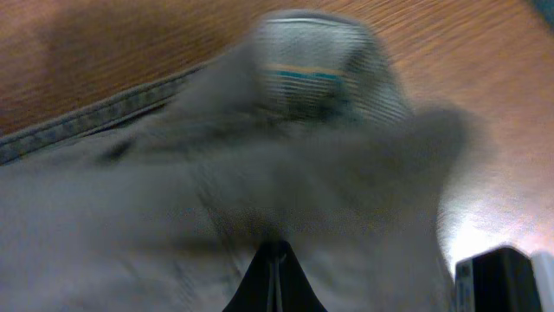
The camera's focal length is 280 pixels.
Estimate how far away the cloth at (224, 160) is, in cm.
16.2
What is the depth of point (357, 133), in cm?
17.4
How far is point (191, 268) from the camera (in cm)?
15.2
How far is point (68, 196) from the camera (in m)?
0.131
